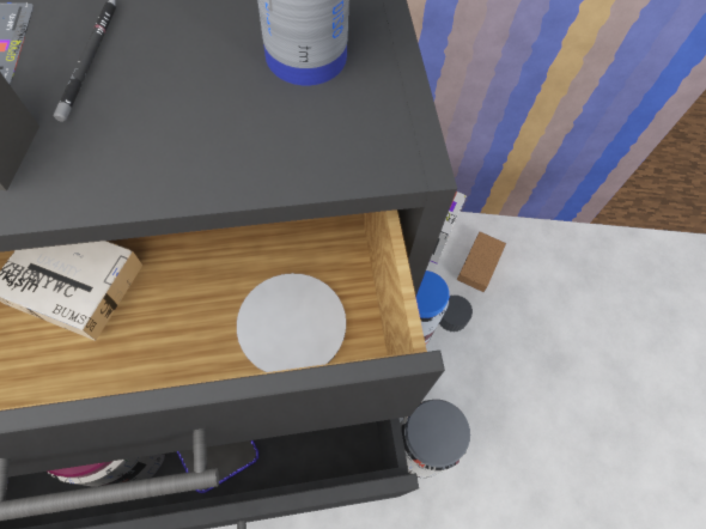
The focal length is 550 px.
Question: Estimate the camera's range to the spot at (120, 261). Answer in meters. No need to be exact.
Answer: ~0.45 m

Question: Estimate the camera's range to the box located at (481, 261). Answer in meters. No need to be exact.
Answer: ~0.86 m

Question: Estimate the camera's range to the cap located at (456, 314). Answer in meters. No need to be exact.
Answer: ~0.81 m

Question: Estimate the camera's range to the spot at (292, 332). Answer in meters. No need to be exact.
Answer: ~0.45 m

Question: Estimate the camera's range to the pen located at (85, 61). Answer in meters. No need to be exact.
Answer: ~0.35 m

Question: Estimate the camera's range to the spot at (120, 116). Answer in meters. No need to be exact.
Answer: ~0.35 m

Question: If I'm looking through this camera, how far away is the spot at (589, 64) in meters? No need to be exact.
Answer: ~1.00 m

